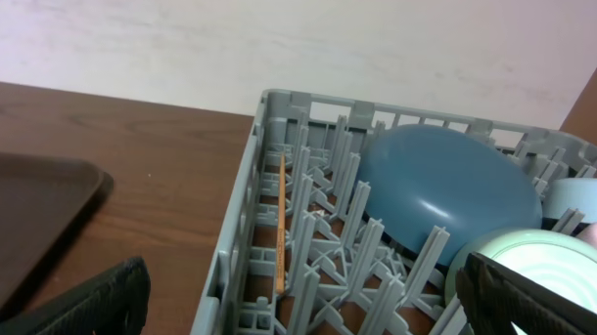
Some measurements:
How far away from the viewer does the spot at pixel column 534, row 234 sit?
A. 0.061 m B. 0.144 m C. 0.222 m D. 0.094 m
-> C
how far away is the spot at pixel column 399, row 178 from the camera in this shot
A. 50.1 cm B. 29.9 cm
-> B
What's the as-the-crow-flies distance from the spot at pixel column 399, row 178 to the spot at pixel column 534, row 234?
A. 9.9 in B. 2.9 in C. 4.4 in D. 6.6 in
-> C
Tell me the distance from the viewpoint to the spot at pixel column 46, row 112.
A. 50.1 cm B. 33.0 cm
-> A
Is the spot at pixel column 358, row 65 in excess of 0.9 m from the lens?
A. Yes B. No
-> B
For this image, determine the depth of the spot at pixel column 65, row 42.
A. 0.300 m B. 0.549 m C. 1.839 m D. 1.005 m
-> B
